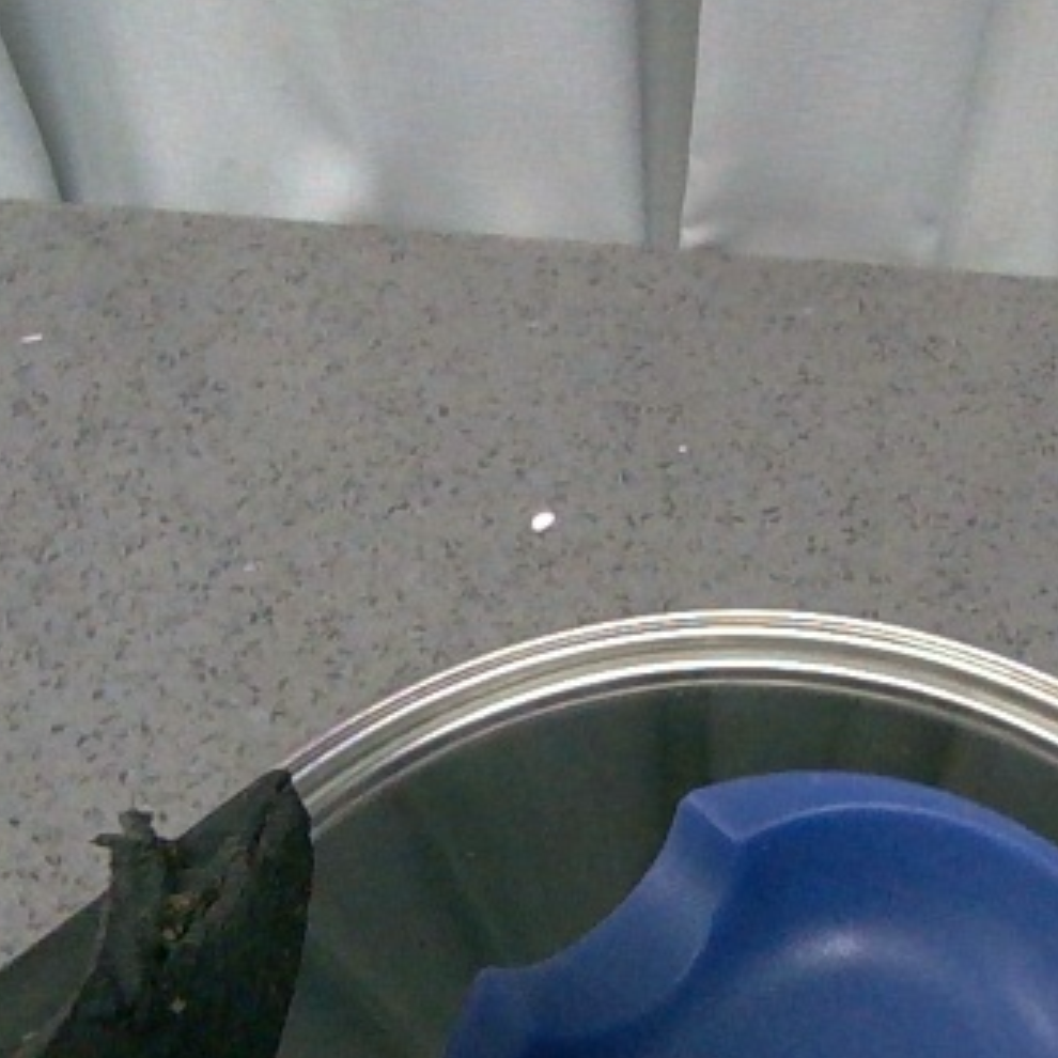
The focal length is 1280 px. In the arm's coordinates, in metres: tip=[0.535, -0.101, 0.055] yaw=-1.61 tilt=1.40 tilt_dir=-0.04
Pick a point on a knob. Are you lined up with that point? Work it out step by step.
Knob: pixel (848, 1056)
Where the gripper would land if lowered vertically: (842, 847)
Error right in the image ≈ 0.001 m
Error up in the image ≈ -0.013 m
Image right, in the arm's axes = (cos(yaw), sin(yaw)) = (cos(-1.61), sin(-1.61)) = (-0.039, -0.999)
Image up, in the arm's axes = (-sin(yaw), cos(yaw)) = (0.999, -0.039)
Move = error right × image right + error up × image up = 0.001 × (-0.039, -0.999) + (-0.013) × (0.999, -0.039) = (-0.013, 0.000) m
New position = tip + move = (0.535, -0.101) + (-0.013, 0.000) = (0.522, -0.101) m
Distance to move = √((-0.013)² + 0.000²) = 0.013 m
Lined up (within 0.02 m)? 0.013 < 0.02, so yes
